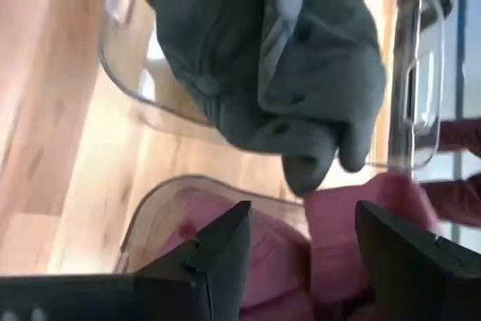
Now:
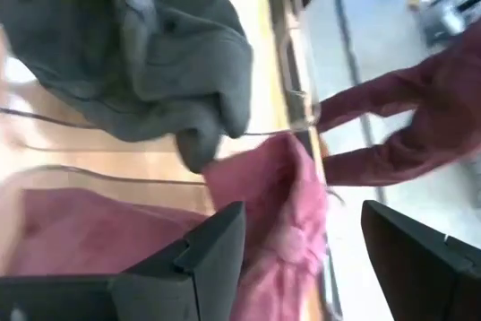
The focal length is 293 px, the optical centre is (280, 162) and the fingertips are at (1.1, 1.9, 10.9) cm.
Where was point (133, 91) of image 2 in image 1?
[255, 99]
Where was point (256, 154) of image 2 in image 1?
[363, 191]
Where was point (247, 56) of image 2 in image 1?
[381, 87]
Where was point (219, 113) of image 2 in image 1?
[339, 145]
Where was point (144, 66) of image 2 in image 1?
[271, 74]
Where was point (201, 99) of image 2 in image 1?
[324, 125]
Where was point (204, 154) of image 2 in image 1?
[312, 183]
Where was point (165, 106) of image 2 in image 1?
[284, 122]
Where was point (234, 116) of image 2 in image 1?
[357, 151]
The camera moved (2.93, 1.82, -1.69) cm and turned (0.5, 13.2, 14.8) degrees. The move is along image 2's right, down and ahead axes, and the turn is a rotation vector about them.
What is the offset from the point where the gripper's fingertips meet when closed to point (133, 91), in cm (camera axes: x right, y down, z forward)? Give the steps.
Match in image 1: (255, 99)
Lens distortion: small
With the camera's turn undone = (255, 99) rotated by (-0.5, -13.2, -14.8) degrees = (169, 116)
Shift in x = 169 − 133 = 36 px
Pixels from centre = 169 − 280 = -111 px
Depth = (focal length × move right − pixels from centre × move ahead) / shift = (293 × 2.93 − (-111) × (-1.69)) / 36 = (858.49 − 187.59) / 36 = 670.9 / 36 = 18.6 cm
Right of the camera ≈ -9.5 cm
Down from the camera ≈ -4.5 cm
Offset = (right, down, depth) − fingertips = (-9.5, -4.5, 18.6) − (1.1, 1.9, 10.9) = (-10.6, -6.4, 7.7) cm
Is that point where the fingertips would close? no
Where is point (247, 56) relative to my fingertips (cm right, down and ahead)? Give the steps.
Match in image 1: (381, 87)
Lens distortion: small
With the camera's turn undone = (381, 87) rotated by (-0.5, -13.2, -14.8) degrees = (290, 79)
Shift in x = 290 − 247 = 43 px
Pixels from centre = 290 − 280 = 10 px
Depth = (focal length × move right − pixels from centre × move ahead) / shift = (293 × 2.93 − 10 × (-1.69)) / 43 = (858.49 − (-16.9)) / 43 = 875.39 / 43 = 20.4 cm
Right of the camera = (x − centre x) × depth / focal length = (247 − 280) × 20.4 / 293 = -2.3 cm
Down from the camera = (y − centre y) × depth / focal length = (56 − 162) × 20.4 / 293 = -7.4 cm
Offset = (right, down, depth) − fingertips = (-2.3, -7.4, 20.4) − (1.1, 1.9, 10.9) = (-3.4, -9.3, 9.5) cm
Is that point where the fingertips would close? no
